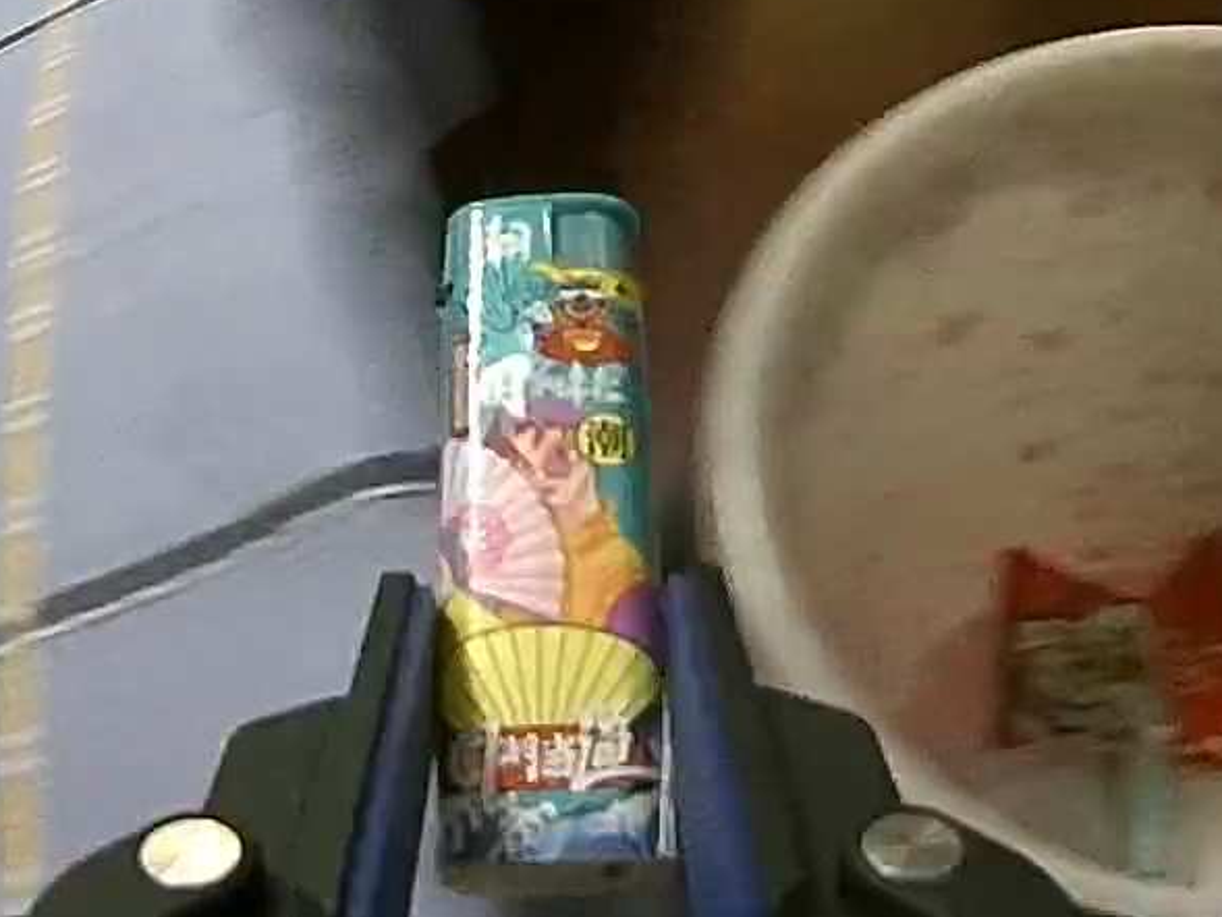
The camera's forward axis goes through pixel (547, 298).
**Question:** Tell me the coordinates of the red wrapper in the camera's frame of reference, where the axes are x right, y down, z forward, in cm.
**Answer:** (19.8, 12.9, 41.1)

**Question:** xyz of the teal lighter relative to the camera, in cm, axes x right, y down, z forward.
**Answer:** (-0.1, 2.4, 12.6)

